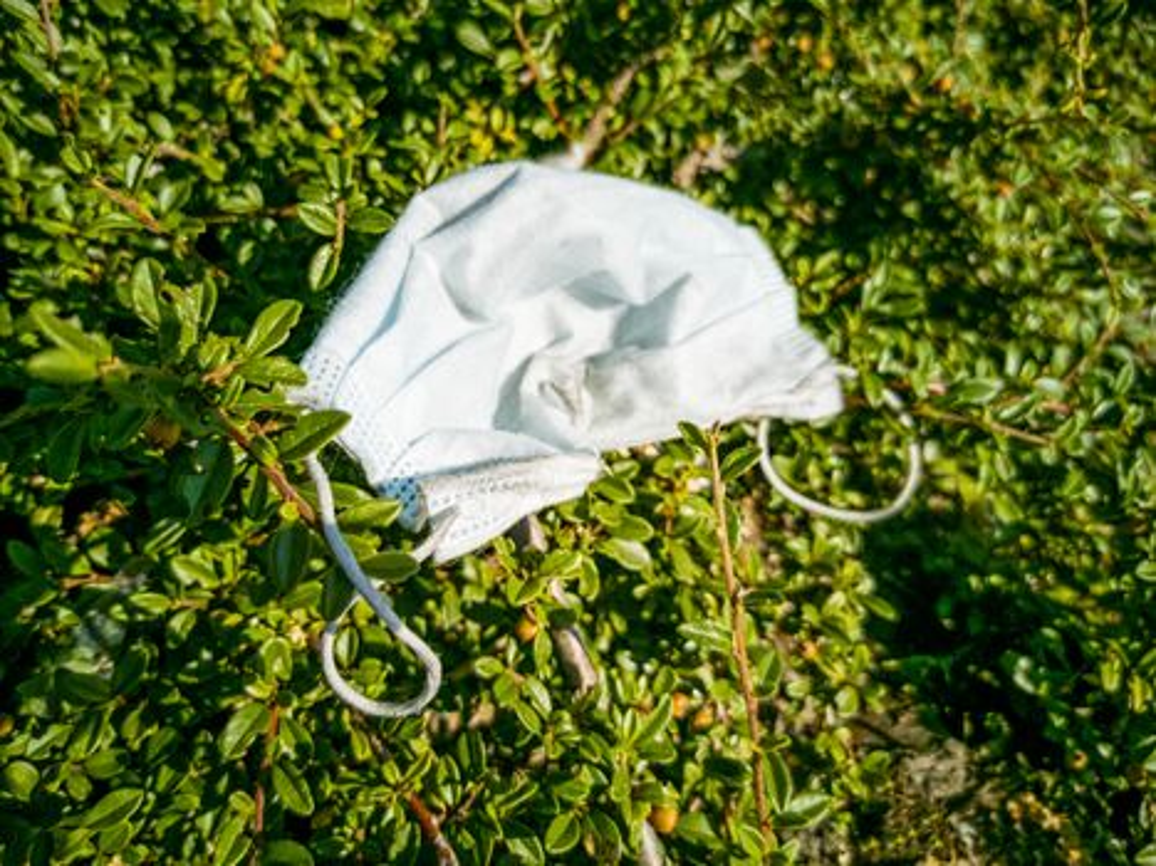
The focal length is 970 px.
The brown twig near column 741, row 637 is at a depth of thirty centimetres.
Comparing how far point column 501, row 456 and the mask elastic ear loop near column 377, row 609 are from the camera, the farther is point column 501, row 456.
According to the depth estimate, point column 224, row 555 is thirty centimetres from the camera.
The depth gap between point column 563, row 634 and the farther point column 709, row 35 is ten centimetres.
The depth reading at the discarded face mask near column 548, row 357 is thirty-three centimetres.
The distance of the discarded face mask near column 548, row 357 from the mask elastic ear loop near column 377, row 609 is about twelve centimetres.
